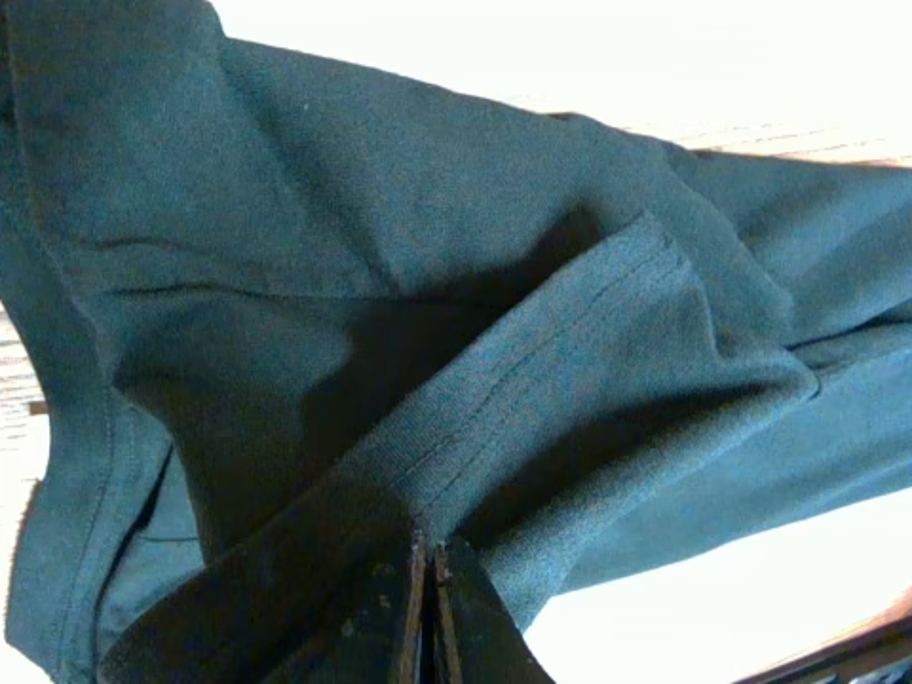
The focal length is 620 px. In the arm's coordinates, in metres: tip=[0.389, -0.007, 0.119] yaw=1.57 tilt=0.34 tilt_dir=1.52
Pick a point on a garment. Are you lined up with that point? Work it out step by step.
Garment: at (411, 310)
Where the gripper would land: (304, 290)
Offset right in the picture ~ 0.034 m
Offset up in the picture ~ -0.011 m
Picture right, in the arm's axes = (cos(yaw), sin(yaw)) = (cos(1.57), sin(1.57)) = (0.001, 1.000)
Picture up, in the arm's axes = (-sin(yaw), cos(yaw)) = (-1.000, 0.001)
Move = offset right * picture right + offset up * picture up = 0.034 * (0.001, 1.000) + (-0.011) * (-1.000, 0.001) = (0.011, 0.034) m
New position = tip + move = (0.389, -0.007) + (0.011, 0.034) = (0.400, 0.027) m
Distance to move = sqrt(0.011**2 + 0.034**2) = 0.036 m
Lined up (within 0.02 m)? 0.036 >= 0.02, so no
